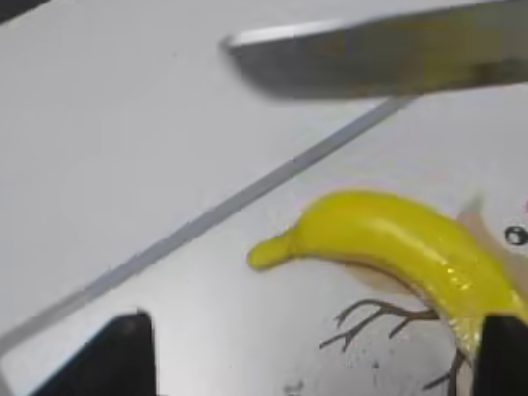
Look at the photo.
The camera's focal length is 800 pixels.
The glossy yellow plastic banana sits 23.5cm from the gripper's fingertips.
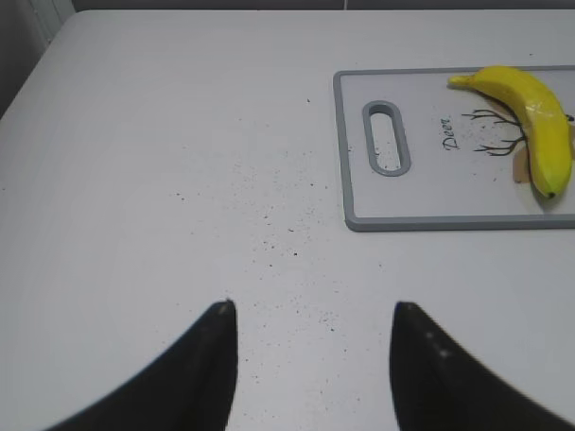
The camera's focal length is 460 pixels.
The glossy yellow plastic banana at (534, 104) sits 42.4cm from the gripper's fingertips.
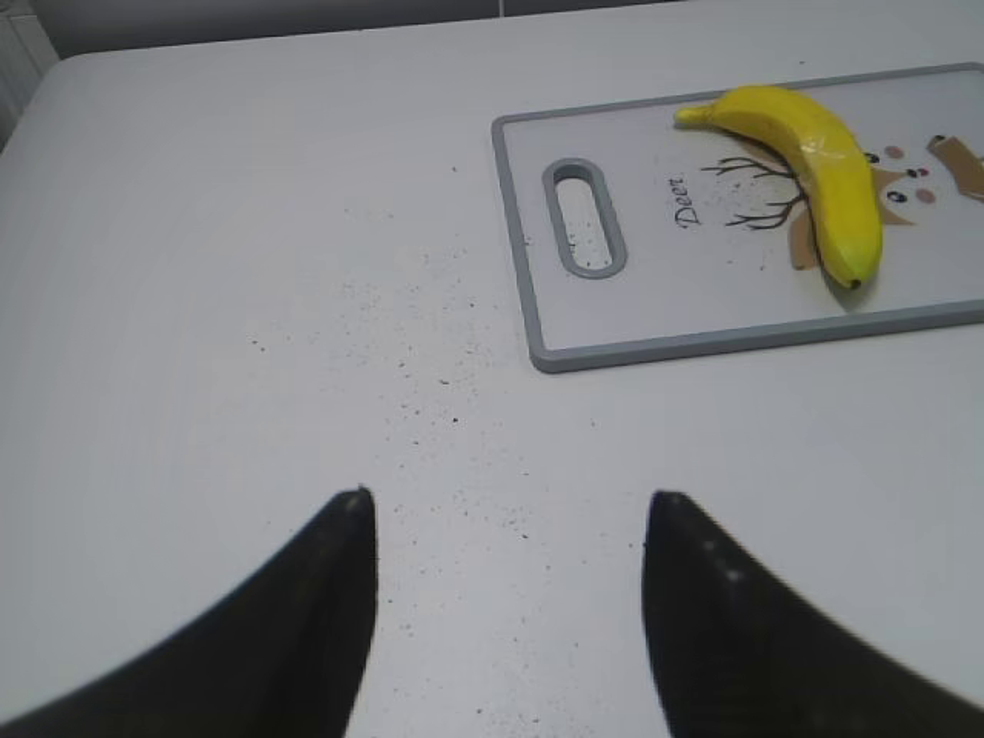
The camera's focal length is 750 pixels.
The glossy yellow plastic banana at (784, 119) sits 43.8cm from the gripper's fingertips.
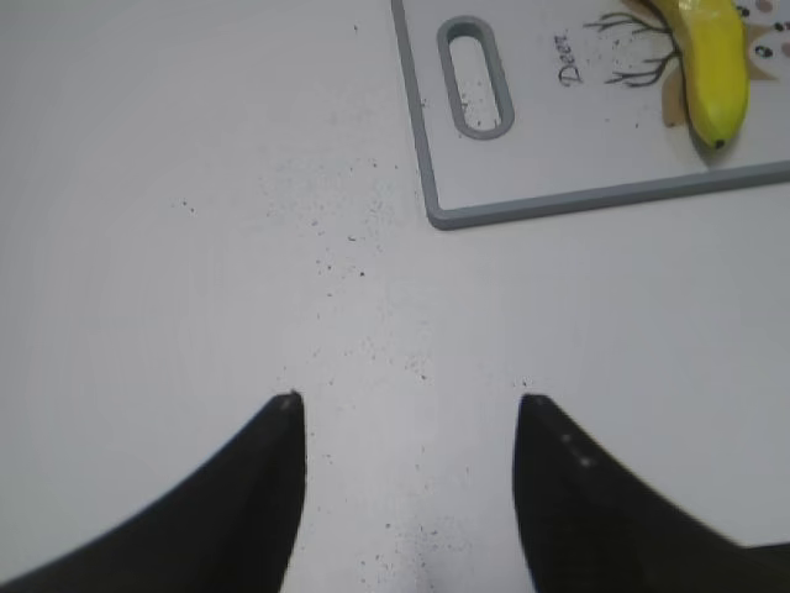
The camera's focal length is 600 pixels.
The grey-rimmed white cutting board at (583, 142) sits 31.5cm from the gripper's fingertips.
